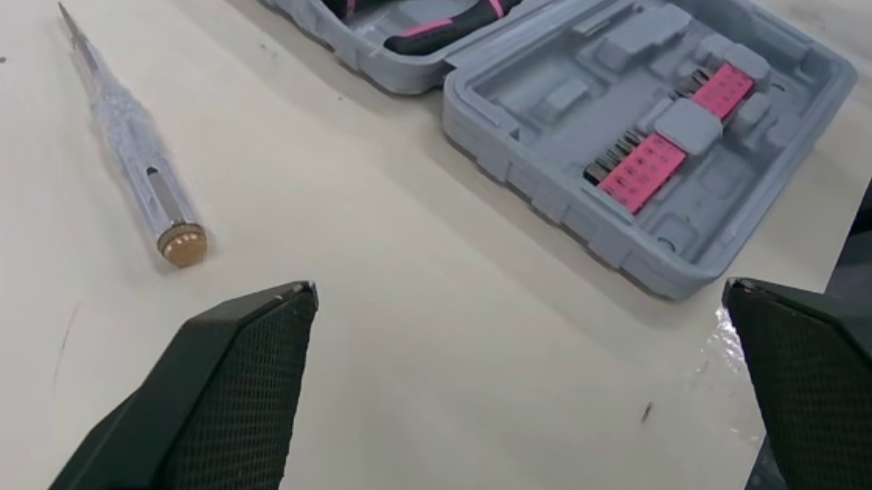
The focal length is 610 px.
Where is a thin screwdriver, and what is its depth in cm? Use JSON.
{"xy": [174, 226], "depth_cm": 17.3}
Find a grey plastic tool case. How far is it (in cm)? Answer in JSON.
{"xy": [586, 63], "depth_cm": 26.4}
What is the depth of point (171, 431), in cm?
6.0
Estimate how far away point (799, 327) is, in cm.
8.1
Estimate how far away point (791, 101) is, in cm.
29.1
